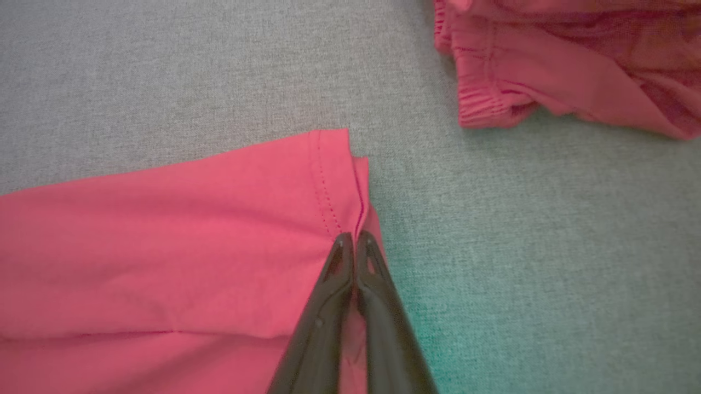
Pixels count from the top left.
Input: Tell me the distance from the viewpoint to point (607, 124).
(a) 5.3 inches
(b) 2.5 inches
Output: a
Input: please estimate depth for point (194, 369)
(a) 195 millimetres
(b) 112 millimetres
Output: b
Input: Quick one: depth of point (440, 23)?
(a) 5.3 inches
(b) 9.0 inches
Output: a
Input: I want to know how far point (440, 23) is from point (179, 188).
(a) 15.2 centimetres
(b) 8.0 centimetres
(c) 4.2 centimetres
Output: a
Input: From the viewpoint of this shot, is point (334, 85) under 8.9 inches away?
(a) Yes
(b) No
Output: a
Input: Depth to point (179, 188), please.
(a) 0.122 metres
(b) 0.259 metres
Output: a
